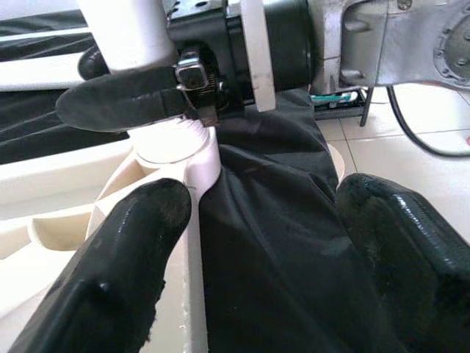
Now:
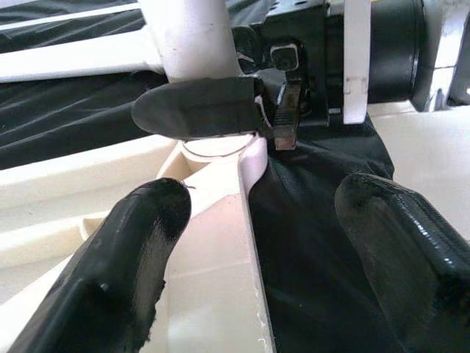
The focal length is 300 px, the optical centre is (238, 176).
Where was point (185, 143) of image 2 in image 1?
[138, 150]
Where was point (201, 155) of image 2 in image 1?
[152, 162]
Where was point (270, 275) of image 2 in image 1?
[213, 281]
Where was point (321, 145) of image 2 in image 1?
[273, 158]
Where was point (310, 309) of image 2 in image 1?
[248, 314]
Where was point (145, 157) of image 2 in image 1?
[99, 164]
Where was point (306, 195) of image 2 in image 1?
[255, 205]
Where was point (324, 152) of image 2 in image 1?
[274, 165]
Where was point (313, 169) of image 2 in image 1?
[263, 181]
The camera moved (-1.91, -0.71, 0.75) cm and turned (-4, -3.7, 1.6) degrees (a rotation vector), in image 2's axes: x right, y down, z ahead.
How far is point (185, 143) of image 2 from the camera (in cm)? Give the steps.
Match in image 1: (138, 150)
Lens distortion: small
With the camera's turn undone = (138, 150) rotated by (4, 3.7, -1.6) degrees = (157, 132)
Disparity in x = 157 − 185 = -28 px
Pixels from centre = 157 − 238 = -81 px
Depth = (focal length × move right − pixels from centre × move ahead) / disparity = (300 × (-1.91) − (-81) × 0.75) / (-28) = (-573 − (-60.75)) / (-28) = -512.25 / (-28) = 18.3 cm
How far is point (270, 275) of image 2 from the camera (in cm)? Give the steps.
Match in image 1: (213, 281)
Lens distortion: small
With the camera's turn undone = (213, 281) rotated by (4, 3.7, -1.6) degrees = (235, 258)
Disparity in x = 235 − 270 = -35 px
Pixels from centre = 235 − 238 = -3 px
Depth = (focal length × move right − pixels from centre × move ahead) / disparity = (300 × (-1.91) − (-3) × 0.75) / (-35) = (-573 − (-2.25)) / (-35) = -570.75 / (-35) = 16.3 cm
